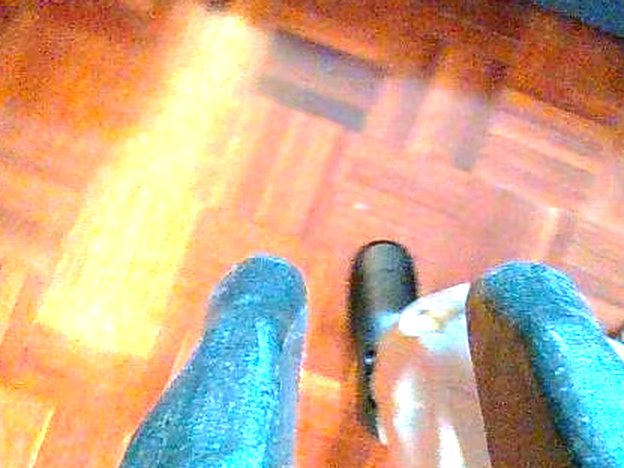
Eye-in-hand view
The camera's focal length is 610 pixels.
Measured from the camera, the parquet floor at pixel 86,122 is 667 mm away.
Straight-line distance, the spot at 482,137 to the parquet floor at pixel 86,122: 429 mm.
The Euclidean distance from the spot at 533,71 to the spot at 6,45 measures 572 mm.
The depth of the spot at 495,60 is 662 mm.
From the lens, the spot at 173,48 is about 667 mm away.
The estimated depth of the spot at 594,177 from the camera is 655 mm.
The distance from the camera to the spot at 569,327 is 75 mm.
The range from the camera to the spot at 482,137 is 660 mm.
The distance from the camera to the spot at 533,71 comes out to 661 mm.
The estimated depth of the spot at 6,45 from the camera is 674 mm.
